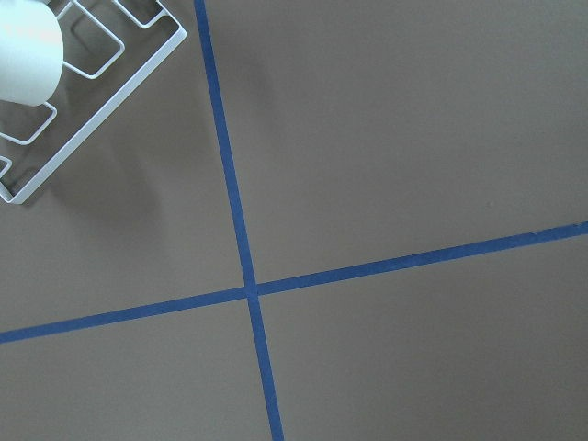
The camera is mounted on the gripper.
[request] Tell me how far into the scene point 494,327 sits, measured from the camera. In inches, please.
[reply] Roughly 13.4 inches from the viewpoint.
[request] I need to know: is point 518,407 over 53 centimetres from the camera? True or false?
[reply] False
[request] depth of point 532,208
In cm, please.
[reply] Roughly 34.1 centimetres from the viewpoint.
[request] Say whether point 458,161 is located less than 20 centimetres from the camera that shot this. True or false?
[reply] False
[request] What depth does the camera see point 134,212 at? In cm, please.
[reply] The depth is 38.6 centimetres.
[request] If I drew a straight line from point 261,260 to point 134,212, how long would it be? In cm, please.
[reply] Just about 12.4 centimetres.
